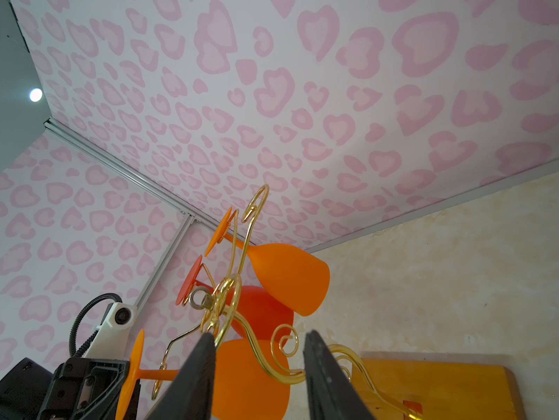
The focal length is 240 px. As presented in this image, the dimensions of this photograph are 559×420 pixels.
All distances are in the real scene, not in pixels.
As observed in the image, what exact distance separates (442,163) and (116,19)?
65.7 cm

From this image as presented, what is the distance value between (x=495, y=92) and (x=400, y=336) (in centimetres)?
35.9

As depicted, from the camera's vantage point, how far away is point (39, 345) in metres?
0.58

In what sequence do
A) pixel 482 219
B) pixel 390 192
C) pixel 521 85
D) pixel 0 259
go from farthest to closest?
pixel 0 259, pixel 390 192, pixel 482 219, pixel 521 85

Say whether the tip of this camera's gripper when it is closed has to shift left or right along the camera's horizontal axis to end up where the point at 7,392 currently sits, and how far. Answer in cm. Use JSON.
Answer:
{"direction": "left", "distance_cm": 32.2}

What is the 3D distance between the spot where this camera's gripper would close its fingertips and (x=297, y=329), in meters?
0.60

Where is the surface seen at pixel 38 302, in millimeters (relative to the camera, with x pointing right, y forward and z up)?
(-696, 608, -250)

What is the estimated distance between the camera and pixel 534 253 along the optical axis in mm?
330

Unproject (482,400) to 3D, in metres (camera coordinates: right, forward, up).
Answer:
(0.221, 0.280, -0.196)

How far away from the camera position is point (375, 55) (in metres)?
0.35

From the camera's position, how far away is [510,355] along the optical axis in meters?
0.30

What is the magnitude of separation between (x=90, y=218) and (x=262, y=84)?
0.72 m

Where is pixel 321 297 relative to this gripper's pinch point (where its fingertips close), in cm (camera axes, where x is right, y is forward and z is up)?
(6.6, 23.9, -6.3)

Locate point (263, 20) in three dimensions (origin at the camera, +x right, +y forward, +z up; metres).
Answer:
(-0.026, 0.357, 0.269)

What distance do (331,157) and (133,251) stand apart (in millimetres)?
710

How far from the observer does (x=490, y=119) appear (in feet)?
1.21

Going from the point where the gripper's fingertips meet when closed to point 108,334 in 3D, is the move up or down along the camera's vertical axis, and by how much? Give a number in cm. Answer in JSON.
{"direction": "down", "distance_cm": 11.1}

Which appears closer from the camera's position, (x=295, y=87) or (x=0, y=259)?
(x=295, y=87)

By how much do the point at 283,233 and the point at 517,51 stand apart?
2.076ft

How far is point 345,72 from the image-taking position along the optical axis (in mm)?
378

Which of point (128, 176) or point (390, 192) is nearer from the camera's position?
point (390, 192)

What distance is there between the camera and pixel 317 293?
33.1cm

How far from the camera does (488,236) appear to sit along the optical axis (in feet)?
1.26

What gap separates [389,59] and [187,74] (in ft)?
1.21

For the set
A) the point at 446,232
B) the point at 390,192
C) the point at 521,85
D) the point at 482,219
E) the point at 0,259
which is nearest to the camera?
the point at 521,85

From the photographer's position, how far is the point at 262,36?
0.37m

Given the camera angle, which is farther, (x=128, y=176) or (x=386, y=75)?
(x=128, y=176)
